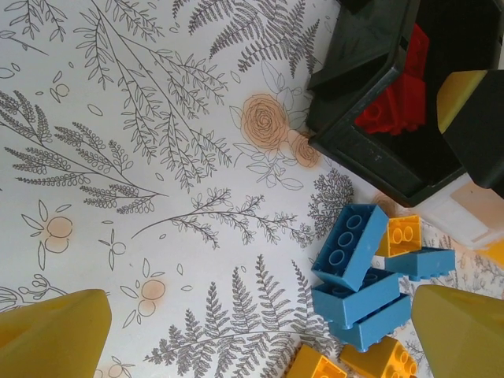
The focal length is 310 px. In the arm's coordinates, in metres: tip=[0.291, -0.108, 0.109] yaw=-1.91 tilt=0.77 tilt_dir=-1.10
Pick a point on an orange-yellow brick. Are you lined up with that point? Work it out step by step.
Orange-yellow brick: pixel (386, 360)
Going straight down, the gripper lands at: (164, 262)
Error right in the picture ≈ 0.149 m
Error up in the picture ≈ -0.080 m
Picture right, in the arm's axes = (cos(yaw), sin(yaw)) = (cos(-1.91), sin(-1.91)) = (-0.333, -0.943)
Picture up, in the arm's axes = (-sin(yaw), cos(yaw)) = (0.943, -0.333)
Move = error right · picture right + error up · picture up = 0.149 · (-0.333, -0.943) + (-0.080) · (0.943, -0.333) = (-0.125, -0.114) m
Target = tip + move = (0.291, -0.108) + (-0.125, -0.114) = (0.166, -0.222) m
Distance to move = √((-0.125)² + (-0.114)²) = 0.169 m
Lined up (within 0.02 m)? 0.169 ≥ 0.02, so no
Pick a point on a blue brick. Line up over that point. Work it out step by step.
Blue brick: pixel (342, 264)
Going straight down, the gripper lands at: (164, 262)
Error right in the picture ≈ 0.119 m
Error up in the picture ≈ -0.009 m
Picture right, in the arm's axes = (cos(yaw), sin(yaw)) = (cos(-1.91), sin(-1.91)) = (-0.333, -0.943)
Picture up, in the arm's axes = (-sin(yaw), cos(yaw)) = (0.943, -0.333)
Move = error right · picture right + error up · picture up = 0.119 · (-0.333, -0.943) + (-0.009) · (0.943, -0.333) = (-0.048, -0.109) m
Target = tip + move = (0.291, -0.108) + (-0.048, -0.109) = (0.243, -0.217) m
Distance to move = √((-0.048)² + (-0.109)²) = 0.119 m
Lined up to begin with (within 0.02 m)? 0.119 ≥ 0.02, so no
